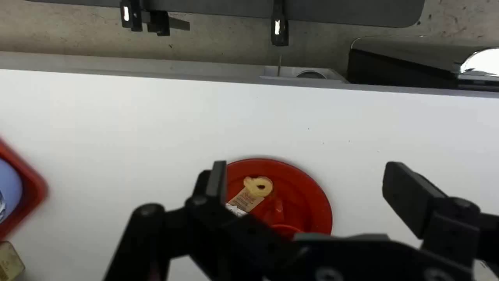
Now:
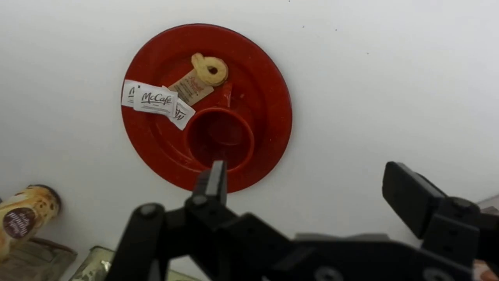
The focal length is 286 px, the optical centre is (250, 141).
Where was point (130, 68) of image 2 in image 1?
hidden
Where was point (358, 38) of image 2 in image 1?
[368, 144]
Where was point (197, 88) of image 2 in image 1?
[250, 199]
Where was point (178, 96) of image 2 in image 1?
[237, 207]
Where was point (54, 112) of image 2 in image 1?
hidden
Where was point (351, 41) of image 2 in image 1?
[364, 147]
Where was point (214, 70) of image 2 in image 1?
[262, 186]
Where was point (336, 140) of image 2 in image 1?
[369, 217]
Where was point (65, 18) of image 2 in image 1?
[143, 169]
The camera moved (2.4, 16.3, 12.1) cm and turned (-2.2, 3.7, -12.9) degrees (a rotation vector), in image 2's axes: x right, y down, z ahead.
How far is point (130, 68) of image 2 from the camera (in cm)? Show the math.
In image 1: hidden, so can't triangulate
Depth ~ 41.4 cm
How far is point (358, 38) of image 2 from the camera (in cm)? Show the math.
In image 1: (368, 144)
Lens distortion: small
Without the rotation = (368, 144) rotated by (2.2, -3.7, 12.9) degrees = (345, 157)
Disparity in y = 157 - 38 = 119 px
Pixels from centre = 157 - 141 = 16 px
Depth = (focal length * move down - pixels from centre * move ahead) / disparity = (286 * 16.3 - 16 * 12.1) / 119 = (4661.8 - 193.6) / 119 = 4468.2 / 119 = 37.5 cm
